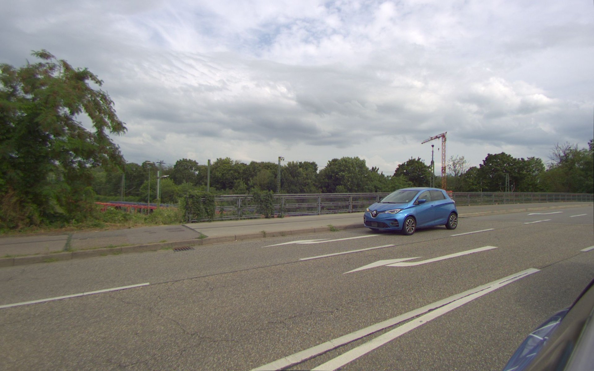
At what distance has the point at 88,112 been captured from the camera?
32.3 ft

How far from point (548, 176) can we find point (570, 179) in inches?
393

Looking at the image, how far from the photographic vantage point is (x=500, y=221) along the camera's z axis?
13.3 m

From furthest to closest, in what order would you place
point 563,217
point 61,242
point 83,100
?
1. point 563,217
2. point 83,100
3. point 61,242

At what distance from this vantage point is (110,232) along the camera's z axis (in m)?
9.49

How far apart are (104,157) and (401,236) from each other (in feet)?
34.3

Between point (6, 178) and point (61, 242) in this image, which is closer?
point (61, 242)

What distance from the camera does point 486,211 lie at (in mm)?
17849

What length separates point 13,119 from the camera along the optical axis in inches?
376

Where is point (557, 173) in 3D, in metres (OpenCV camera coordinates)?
(48.78, -1.54, 56.70)

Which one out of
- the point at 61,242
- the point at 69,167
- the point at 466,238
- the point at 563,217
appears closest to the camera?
the point at 61,242

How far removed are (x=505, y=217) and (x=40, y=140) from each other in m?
19.7

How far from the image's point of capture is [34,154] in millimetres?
9789

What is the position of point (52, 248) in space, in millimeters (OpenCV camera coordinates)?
(-5739, 1526, 7333)

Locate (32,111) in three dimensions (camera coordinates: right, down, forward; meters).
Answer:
(-7.40, -1.93, 8.71)

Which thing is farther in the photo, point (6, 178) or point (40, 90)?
point (6, 178)

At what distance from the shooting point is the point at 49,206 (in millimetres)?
11259

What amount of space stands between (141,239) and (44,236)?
10.6 ft

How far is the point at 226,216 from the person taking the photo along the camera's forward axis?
44.0 ft

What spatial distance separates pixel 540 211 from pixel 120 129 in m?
22.7

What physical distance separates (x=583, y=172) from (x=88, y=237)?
78207mm

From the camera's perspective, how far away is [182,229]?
33.7 feet
